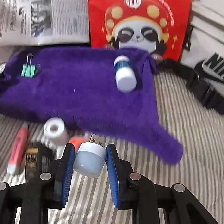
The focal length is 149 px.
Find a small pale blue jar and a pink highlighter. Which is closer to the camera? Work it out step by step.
Small pale blue jar: pixel (90, 158), depth ≈ 10.4 cm
Pink highlighter: pixel (19, 147), depth ≈ 19.4 cm
Depths: 10.4 < 19.4
Closer: small pale blue jar
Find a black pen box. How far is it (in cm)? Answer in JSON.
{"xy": [35, 158], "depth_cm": 18.0}
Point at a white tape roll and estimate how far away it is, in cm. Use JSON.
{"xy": [55, 130], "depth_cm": 19.3}
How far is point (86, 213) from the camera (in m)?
0.14
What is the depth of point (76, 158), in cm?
10.9
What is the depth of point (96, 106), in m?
0.24
